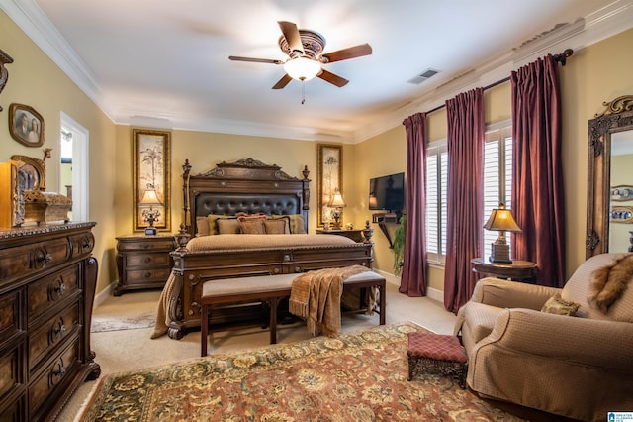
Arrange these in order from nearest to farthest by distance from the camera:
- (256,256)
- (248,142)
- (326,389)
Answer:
1. (326,389)
2. (256,256)
3. (248,142)

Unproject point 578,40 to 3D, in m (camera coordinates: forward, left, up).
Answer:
(2.66, -2.35, 1.53)

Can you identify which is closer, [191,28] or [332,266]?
[191,28]

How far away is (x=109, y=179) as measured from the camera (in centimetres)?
470

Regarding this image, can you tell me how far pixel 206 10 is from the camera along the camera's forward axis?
249 cm

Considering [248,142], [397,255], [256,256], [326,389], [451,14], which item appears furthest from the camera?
[248,142]

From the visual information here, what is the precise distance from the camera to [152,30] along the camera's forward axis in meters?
2.77

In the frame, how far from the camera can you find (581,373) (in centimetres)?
165

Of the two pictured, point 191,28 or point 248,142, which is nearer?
point 191,28

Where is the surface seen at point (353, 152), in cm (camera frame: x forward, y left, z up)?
(660, -83, 131)

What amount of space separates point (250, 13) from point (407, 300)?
3.91m

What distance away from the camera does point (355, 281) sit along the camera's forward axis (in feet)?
10.1

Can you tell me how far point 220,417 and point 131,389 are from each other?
2.54 ft

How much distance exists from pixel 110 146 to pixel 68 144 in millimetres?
789

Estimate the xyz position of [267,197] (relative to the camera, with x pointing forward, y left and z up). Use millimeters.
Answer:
(5816, 962, 262)

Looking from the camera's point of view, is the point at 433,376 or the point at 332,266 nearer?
the point at 433,376

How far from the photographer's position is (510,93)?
324 centimetres

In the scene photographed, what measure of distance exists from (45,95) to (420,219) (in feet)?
15.1

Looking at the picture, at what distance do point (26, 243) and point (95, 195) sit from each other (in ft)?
10.2

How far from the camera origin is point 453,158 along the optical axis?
388cm

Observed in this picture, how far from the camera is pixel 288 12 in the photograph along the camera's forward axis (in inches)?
99.4

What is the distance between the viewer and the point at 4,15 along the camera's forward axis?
220 centimetres

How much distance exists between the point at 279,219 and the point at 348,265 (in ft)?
6.83
